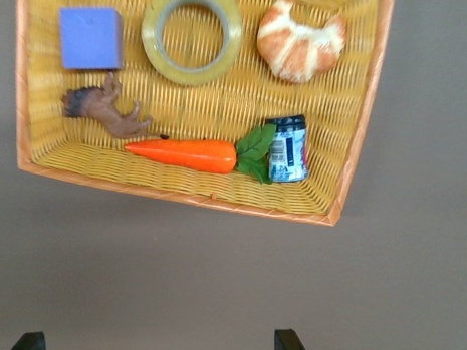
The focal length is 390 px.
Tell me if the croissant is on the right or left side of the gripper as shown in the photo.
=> right
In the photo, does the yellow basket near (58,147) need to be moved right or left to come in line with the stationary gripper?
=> right
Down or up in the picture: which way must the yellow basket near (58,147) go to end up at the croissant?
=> up
